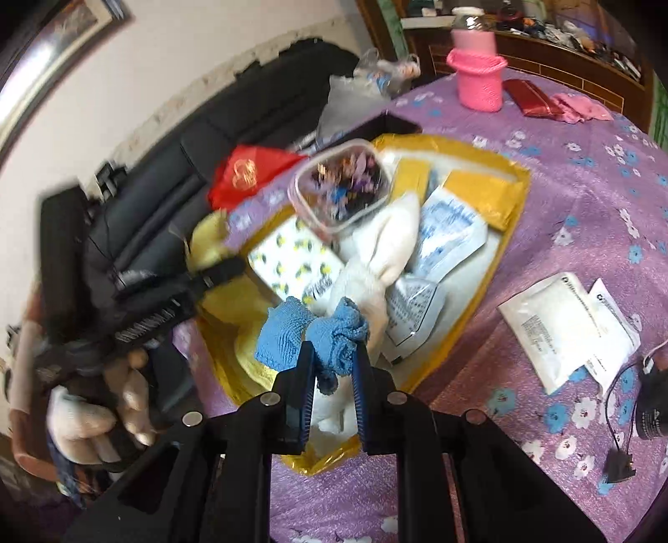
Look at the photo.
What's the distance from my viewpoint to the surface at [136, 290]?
About 16.2 centimeters.
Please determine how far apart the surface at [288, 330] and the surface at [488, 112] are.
Roughly 43.6 centimeters.
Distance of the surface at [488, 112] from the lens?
Somewhere near 29.1 centimeters.
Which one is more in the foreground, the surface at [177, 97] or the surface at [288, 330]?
That would be the surface at [288, 330].
